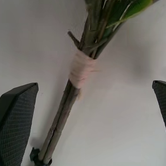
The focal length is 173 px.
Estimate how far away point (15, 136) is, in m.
0.071
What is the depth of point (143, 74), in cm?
11.1
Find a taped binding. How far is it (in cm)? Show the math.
Location: (81, 69)
Opposite edges: (71, 63), (88, 76)
Size in pixels = sqrt((88 - 71)^2 + (76 - 63)^2) = 21 px
Real size: about 1.3 cm
Depth = focal length * real size / size in pixels = 173 * 1.3 / 21 = 10.7 cm
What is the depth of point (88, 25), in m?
0.094
